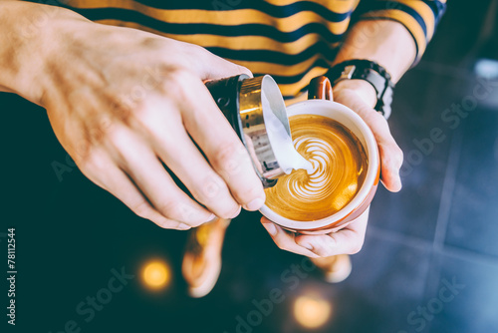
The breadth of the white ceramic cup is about 9.4 cm.
